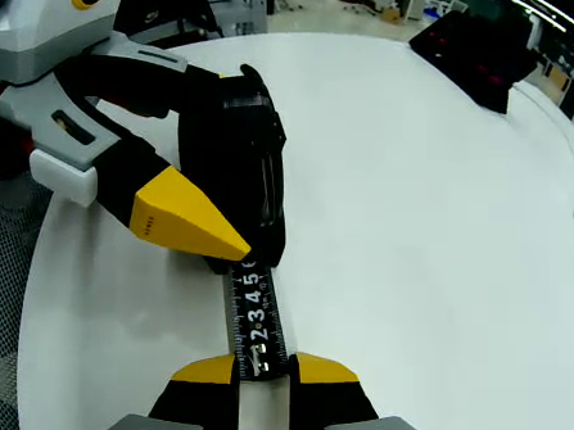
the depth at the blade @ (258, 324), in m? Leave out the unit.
0.114

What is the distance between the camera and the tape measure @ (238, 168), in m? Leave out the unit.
0.122

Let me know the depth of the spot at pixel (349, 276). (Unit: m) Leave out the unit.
0.160

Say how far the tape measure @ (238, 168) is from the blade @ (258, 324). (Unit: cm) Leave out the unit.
7.1

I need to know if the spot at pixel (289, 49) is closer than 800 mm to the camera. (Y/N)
Y

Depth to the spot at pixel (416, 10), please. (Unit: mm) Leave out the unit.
2749

